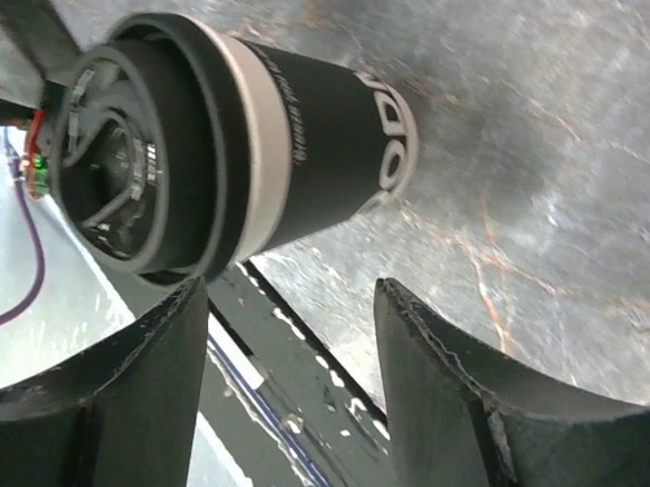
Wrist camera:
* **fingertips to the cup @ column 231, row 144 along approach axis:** 3 centimetres
